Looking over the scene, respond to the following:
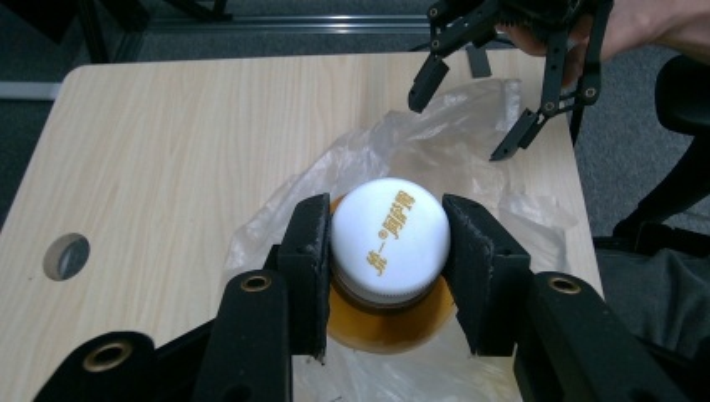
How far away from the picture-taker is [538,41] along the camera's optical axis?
255 mm

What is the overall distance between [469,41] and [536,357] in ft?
0.82

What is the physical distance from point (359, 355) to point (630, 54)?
4.414ft

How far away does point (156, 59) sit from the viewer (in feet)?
4.31

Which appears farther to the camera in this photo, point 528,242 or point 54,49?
point 54,49

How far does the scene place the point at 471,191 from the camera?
0.35 meters

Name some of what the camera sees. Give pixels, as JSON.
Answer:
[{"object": "clear plastic bag", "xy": [436, 151]}]

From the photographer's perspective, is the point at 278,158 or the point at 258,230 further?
the point at 278,158

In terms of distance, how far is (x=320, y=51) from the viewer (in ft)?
4.12

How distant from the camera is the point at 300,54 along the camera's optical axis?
126.2cm

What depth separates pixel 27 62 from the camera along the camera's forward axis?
1.43 meters

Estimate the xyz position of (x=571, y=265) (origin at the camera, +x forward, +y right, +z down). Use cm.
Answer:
(32.2, 19.6, 5.9)

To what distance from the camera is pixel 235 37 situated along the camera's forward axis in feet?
4.33

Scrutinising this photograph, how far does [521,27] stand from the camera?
255mm

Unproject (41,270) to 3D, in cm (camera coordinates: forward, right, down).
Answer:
(36.7, -31.9, 7.2)

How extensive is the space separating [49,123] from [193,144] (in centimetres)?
19.5

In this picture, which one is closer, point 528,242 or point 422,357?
point 422,357

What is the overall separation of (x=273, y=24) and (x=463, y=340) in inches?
52.34
